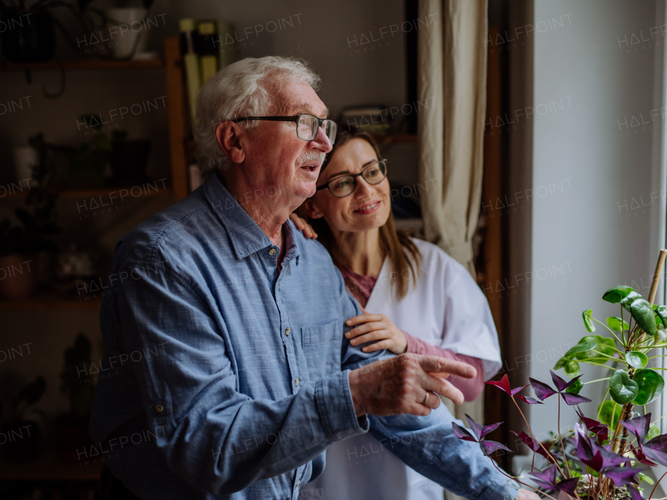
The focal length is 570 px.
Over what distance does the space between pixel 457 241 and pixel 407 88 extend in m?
0.60

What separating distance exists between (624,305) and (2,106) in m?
2.53

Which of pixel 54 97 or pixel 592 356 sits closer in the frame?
pixel 592 356

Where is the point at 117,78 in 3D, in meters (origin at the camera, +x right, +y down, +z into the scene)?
(-0.90, -0.72, 2.41)

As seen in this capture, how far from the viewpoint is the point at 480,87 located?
1910 millimetres

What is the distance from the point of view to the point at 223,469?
967mm

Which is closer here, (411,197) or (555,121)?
(555,121)

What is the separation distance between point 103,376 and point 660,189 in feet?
4.91

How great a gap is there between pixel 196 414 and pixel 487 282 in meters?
1.33

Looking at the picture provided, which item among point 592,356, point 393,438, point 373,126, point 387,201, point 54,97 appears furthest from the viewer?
point 54,97

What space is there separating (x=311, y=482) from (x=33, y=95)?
6.52 ft

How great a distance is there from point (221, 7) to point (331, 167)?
112 cm

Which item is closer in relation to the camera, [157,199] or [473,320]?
[473,320]

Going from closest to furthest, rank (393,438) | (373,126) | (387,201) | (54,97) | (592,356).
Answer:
(592,356), (393,438), (387,201), (373,126), (54,97)

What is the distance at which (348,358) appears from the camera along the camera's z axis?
1.45 m

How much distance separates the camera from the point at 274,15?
2297mm

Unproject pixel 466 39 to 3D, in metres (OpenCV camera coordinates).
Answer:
(0.43, -0.68, 1.85)

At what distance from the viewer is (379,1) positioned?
7.39 feet

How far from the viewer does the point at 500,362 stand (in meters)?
1.72

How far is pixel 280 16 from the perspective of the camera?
2.29 meters

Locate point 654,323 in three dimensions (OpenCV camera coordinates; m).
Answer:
(0.56, 0.13, 0.99)

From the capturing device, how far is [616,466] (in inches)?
37.1

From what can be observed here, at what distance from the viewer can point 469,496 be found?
1.29 meters
